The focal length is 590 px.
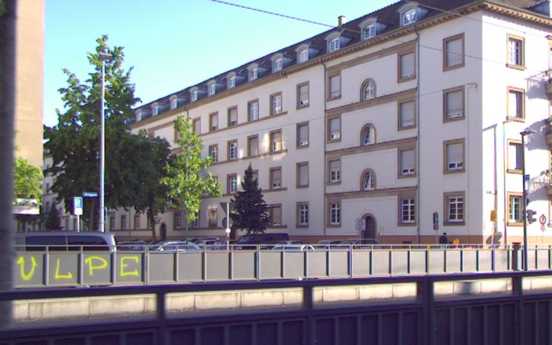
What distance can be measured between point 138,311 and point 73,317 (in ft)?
3.86

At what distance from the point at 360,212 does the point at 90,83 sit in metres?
20.3

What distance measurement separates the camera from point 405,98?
40.4 metres

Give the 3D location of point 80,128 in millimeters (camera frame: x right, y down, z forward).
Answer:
(-11855, -2495, 36759)

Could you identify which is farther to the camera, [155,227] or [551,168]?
[155,227]

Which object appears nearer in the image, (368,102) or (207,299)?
(207,299)

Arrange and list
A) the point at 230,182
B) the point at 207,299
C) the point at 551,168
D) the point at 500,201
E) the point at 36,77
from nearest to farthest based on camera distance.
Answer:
1. the point at 207,299
2. the point at 36,77
3. the point at 500,201
4. the point at 551,168
5. the point at 230,182

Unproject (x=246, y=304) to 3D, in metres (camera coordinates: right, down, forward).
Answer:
(-0.59, 2.59, 11.97)

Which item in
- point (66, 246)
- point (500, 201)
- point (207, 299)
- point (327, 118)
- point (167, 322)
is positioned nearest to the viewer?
point (167, 322)

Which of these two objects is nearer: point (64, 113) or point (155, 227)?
point (64, 113)

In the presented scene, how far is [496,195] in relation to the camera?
117 feet

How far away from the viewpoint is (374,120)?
42270mm

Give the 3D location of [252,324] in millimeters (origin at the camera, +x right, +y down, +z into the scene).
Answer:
(-377, 2366, 9396)

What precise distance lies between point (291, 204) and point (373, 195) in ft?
30.6

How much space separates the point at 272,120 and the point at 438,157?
18.7m

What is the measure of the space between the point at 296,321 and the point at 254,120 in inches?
1798

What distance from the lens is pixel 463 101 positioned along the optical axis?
36389 mm

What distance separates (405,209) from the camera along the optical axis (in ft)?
130

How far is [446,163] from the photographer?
37.4 metres

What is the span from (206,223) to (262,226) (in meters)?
9.55

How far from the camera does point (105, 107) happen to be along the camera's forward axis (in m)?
38.9

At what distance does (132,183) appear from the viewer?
38617 mm

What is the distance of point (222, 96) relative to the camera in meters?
59.6
